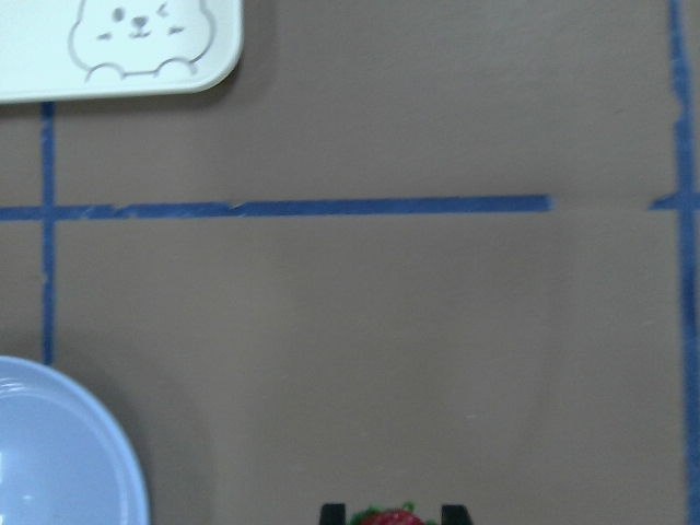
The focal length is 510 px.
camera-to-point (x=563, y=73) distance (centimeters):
29.2
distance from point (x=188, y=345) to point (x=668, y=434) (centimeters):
28.6
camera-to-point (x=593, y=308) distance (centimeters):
28.7
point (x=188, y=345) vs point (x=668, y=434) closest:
point (x=668, y=434)
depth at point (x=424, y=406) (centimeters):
30.0
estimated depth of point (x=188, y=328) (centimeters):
32.4
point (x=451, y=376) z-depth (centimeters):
29.8
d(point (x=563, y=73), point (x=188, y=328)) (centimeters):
27.5
